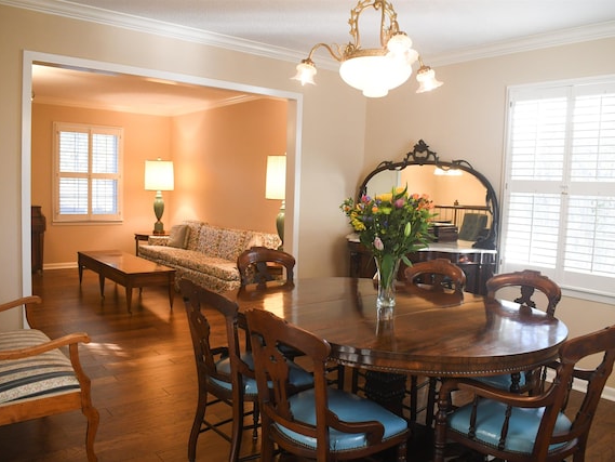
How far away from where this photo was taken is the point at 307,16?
12.4ft

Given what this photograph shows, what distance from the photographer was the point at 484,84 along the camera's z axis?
4.43m

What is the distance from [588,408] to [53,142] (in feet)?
27.4

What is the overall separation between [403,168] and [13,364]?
3533 mm

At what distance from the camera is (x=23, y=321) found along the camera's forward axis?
148 inches

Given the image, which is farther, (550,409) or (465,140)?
(465,140)

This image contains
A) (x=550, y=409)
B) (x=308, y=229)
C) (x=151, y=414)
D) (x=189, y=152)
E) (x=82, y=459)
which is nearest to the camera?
(x=550, y=409)

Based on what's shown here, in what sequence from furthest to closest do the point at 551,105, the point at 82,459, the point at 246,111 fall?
the point at 246,111, the point at 551,105, the point at 82,459

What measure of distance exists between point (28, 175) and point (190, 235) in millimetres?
4160

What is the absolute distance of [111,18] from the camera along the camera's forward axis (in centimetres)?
388

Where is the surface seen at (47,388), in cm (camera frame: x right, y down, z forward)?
(-119, 72, 249)

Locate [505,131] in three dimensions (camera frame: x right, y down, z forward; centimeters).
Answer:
(159, -80, 429)

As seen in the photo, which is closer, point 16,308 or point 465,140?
point 16,308

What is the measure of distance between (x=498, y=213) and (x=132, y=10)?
10.3 feet

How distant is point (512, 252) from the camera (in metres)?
4.29

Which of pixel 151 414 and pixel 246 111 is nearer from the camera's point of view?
pixel 151 414

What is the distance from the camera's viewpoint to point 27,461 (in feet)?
8.94

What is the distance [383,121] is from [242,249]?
7.79 ft

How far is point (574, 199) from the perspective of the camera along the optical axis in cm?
390

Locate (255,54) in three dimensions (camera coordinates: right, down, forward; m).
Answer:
(-0.44, -1.51, 4.63)

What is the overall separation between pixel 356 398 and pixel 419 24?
8.99 feet

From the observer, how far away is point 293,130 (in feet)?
16.3

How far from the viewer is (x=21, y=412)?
244cm
